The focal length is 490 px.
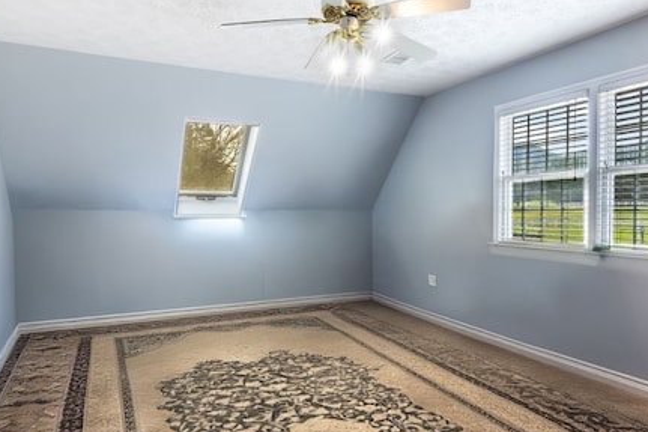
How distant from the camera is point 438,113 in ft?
16.8

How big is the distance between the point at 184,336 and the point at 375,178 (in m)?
2.88

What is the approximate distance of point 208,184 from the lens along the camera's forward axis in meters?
5.88

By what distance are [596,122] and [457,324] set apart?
2351 mm

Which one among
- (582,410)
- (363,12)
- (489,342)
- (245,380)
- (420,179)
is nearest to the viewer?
(363,12)

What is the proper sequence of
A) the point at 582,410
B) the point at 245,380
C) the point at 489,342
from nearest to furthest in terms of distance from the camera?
1. the point at 582,410
2. the point at 245,380
3. the point at 489,342

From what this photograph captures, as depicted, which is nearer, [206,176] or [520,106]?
[520,106]

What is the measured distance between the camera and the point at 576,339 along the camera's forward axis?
355 cm

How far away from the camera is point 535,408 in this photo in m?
2.95

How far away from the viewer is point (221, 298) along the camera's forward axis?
591 centimetres

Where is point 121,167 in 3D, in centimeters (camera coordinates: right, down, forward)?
(-201, -48, 510)

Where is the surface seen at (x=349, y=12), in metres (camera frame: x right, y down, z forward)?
(0.13, -1.00, 2.41)

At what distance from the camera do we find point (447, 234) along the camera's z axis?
4985mm

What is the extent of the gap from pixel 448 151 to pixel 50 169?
388 cm

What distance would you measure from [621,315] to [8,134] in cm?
517

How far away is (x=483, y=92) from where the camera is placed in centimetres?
444

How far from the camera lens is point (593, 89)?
3417 mm

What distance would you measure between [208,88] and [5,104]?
1.62 metres

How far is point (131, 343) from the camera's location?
15.2ft

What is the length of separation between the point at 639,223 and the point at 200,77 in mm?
3765

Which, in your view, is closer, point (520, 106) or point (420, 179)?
point (520, 106)

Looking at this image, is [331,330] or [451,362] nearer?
[451,362]

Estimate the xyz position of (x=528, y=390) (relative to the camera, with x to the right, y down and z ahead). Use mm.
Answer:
(1408, 1199, 3241)
